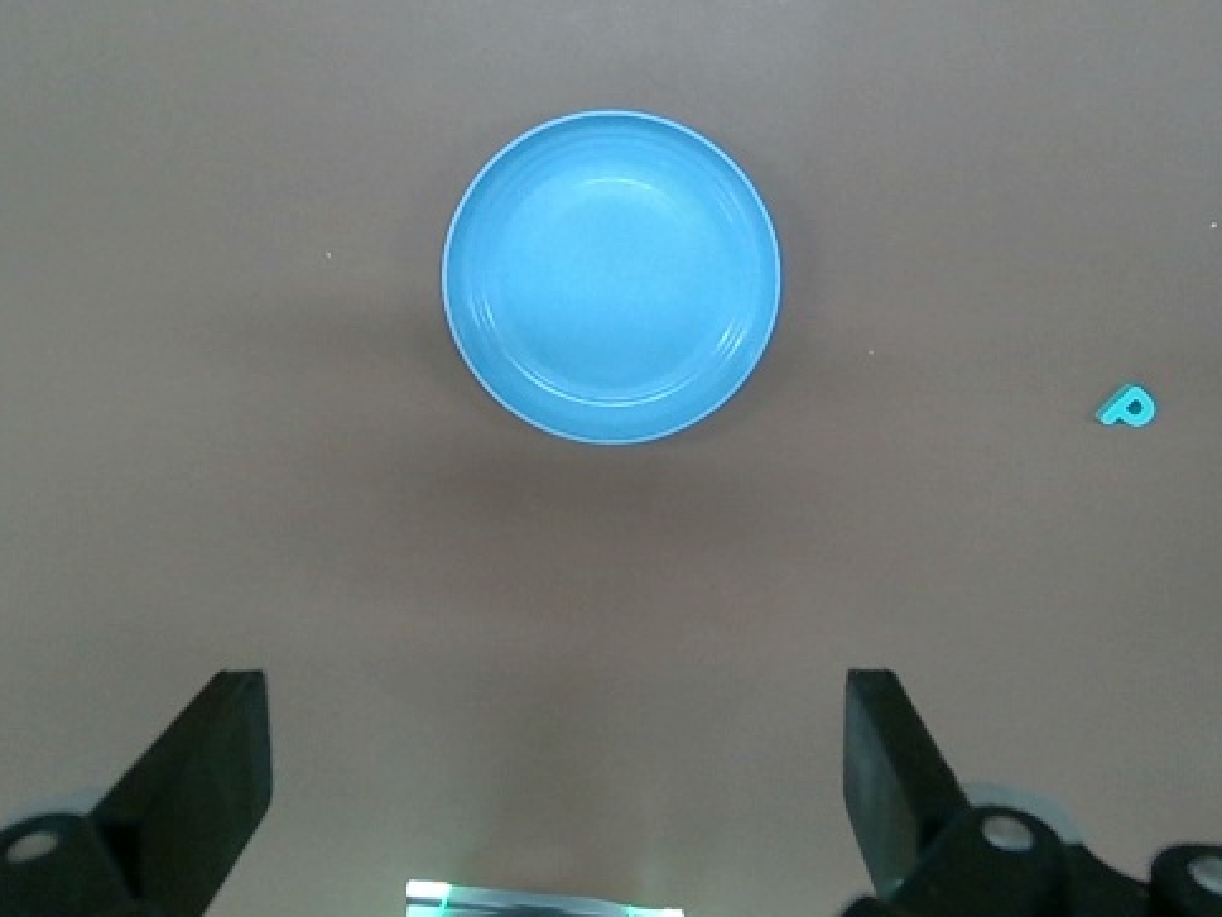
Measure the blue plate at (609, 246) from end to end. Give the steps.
Physical size ~ 19.6 cm
Edge pixels: (443, 277), (778, 277)
Size in pixels = 778 - 443 = 335 px
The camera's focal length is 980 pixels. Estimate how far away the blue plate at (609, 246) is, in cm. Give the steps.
Distance = focal length * physical size / size in pixels = 980 * 19.6 / 335 = 57.3 cm
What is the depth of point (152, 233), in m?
0.587
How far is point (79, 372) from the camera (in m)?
0.604
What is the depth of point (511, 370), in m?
0.589
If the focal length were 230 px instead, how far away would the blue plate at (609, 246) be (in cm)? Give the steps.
Distance = focal length * physical size / size in pixels = 230 * 19.6 / 335 = 13.5 cm
